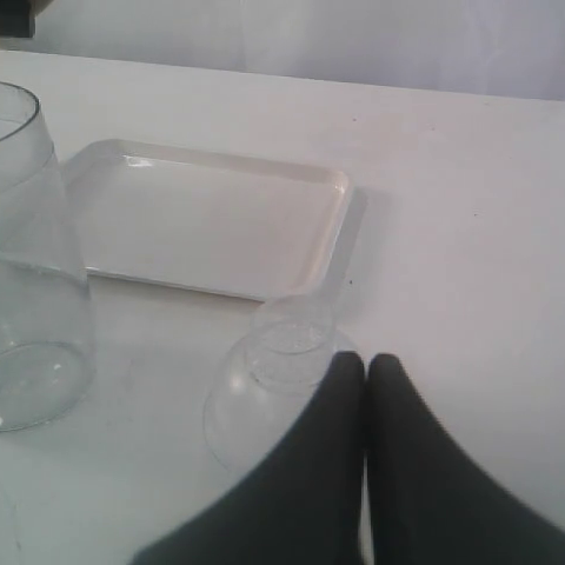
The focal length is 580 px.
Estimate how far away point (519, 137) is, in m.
0.62
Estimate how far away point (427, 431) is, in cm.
8.6
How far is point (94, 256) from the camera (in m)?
0.42
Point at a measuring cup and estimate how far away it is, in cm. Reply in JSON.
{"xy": [20, 270], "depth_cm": 26.1}
